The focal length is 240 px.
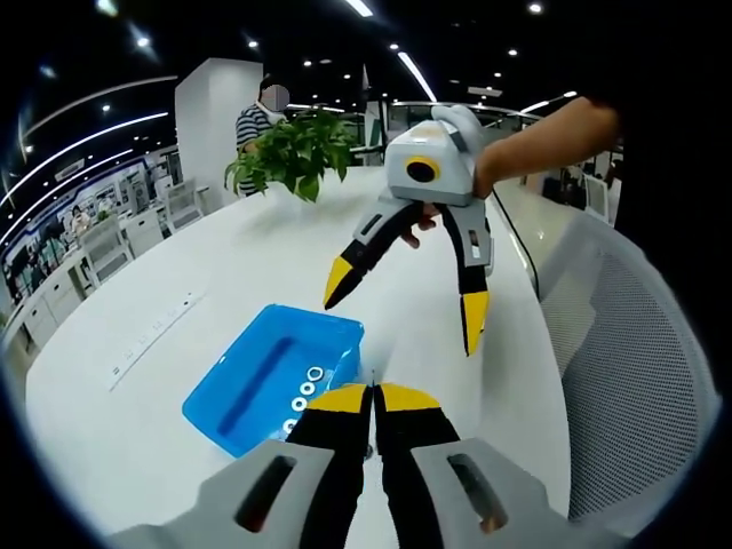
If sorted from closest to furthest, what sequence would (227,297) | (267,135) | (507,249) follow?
(227,297) < (507,249) < (267,135)

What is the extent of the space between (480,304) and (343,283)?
122 mm

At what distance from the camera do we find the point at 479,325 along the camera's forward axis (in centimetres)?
17.2

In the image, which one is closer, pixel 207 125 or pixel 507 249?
pixel 507 249

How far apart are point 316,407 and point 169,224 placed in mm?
2832

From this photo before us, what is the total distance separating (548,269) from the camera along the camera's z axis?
34.3 cm

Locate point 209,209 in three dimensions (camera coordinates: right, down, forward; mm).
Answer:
(-1978, -815, 2409)

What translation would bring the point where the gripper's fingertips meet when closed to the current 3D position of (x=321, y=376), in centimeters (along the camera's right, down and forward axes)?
(-5.6, 4.9, 12.3)

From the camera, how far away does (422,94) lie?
4.260m

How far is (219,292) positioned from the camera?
0.389 m

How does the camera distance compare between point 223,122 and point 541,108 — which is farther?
point 541,108

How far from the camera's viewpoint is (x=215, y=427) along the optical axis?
167 millimetres

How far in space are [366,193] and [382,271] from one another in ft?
2.003

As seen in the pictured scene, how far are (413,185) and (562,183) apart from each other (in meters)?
5.472

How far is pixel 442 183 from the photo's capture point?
179mm

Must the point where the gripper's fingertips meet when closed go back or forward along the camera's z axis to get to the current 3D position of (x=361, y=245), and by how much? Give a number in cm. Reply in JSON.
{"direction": "forward", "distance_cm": 10.9}

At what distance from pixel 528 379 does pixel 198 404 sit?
1.118ft

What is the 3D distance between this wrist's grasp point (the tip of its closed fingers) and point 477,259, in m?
0.131

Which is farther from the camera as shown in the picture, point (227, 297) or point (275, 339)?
point (227, 297)

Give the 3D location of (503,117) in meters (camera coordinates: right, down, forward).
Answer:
(3.163, -3.794, 4.193)

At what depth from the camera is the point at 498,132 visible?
14.580ft

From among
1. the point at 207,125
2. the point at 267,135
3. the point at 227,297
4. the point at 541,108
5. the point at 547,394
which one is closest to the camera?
the point at 547,394

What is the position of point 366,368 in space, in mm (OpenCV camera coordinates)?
(-5, 101, 252)

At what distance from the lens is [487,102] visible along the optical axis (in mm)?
4082

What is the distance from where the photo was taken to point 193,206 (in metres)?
2.137

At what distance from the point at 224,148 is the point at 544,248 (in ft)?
12.950

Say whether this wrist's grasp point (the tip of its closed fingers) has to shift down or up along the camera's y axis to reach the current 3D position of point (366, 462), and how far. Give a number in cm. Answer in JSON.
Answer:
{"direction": "down", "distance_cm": 10.0}
